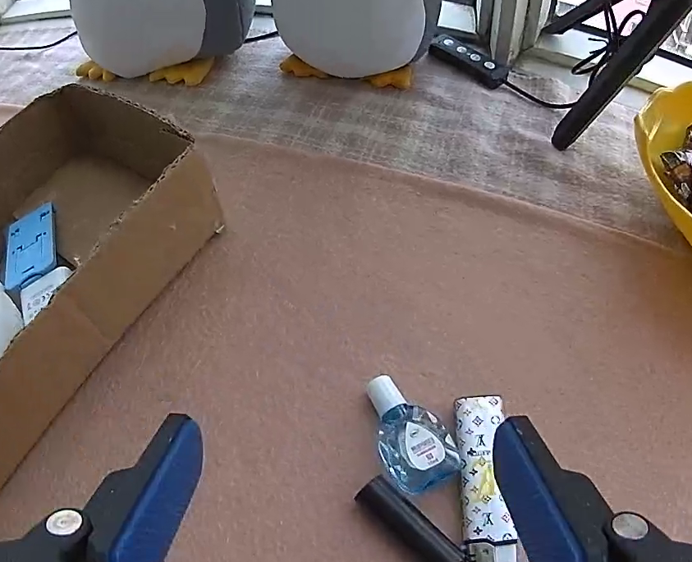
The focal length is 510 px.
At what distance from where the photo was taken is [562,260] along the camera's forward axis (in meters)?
0.271

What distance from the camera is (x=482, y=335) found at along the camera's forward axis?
0.820 ft

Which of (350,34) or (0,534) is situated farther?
(350,34)

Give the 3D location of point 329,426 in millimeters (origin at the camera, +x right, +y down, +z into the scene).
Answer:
(-8, 68, 230)

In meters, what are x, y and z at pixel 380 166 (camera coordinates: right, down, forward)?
(0.022, -0.073, 0.316)

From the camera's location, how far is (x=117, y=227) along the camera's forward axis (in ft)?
0.710

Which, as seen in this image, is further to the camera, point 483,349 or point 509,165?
point 509,165

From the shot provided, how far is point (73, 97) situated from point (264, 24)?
0.208m

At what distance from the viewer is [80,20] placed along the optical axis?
1.205ft

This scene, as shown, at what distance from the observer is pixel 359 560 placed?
195 mm

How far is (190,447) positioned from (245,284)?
0.578 feet

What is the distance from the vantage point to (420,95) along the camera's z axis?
36.0 cm

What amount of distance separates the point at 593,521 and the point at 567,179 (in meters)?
0.277

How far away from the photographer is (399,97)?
0.360m

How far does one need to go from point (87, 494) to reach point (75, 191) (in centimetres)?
21.0

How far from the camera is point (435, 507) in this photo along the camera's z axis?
0.673ft

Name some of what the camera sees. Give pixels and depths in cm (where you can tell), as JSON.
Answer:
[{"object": "small blue bottle", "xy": [410, 439], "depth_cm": 20.8}, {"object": "cardboard box", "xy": [80, 327], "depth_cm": 22.2}, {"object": "tripod", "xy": [656, 32], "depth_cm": 24.4}, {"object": "patterned lighter", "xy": [483, 478]}, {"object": "pink mat", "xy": [425, 279], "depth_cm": 27.0}, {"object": "black stick", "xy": [410, 527], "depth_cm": 18.9}]

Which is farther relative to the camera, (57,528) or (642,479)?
(642,479)
